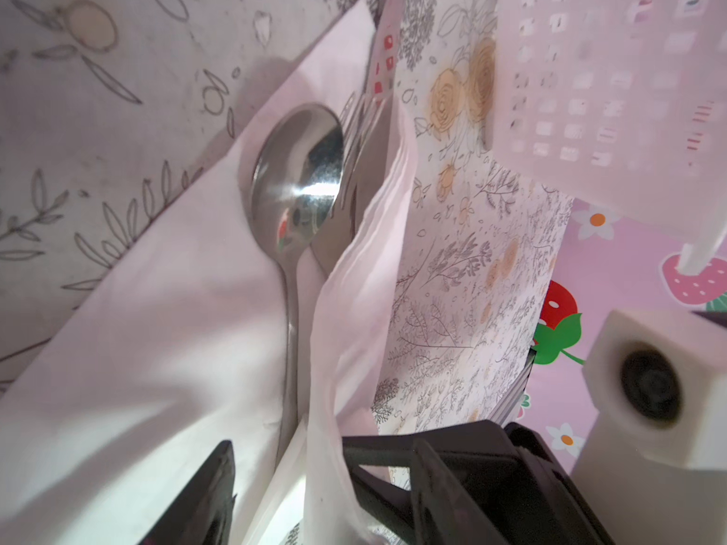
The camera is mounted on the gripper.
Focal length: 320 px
Query: From the hand camera, give the spoon's vertical offset from the gripper centerline.
Result: Up 6.6cm
Query: How far is the spoon from where the picture was taken?
Result: 10.1cm
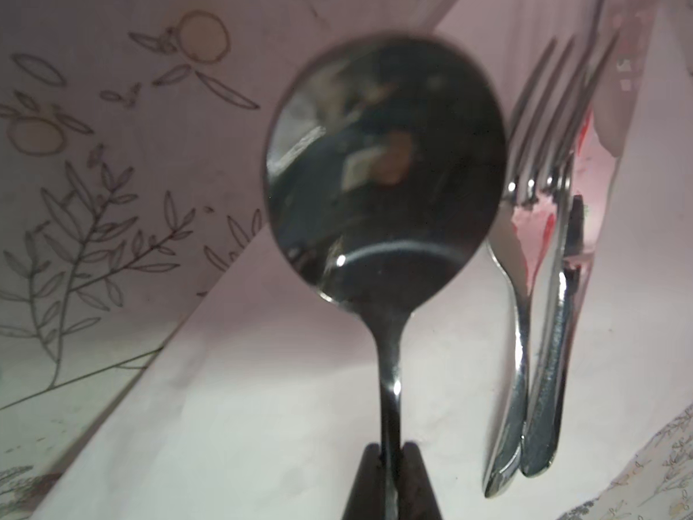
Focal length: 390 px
Query: From the hand camera, give the fork at pixel (541, 156)'s vertical offset from the gripper centerline.
Result: Up 6.2cm
Query: How far is the fork at pixel (541, 156) from where the picture was taken?
Result: 9.8cm
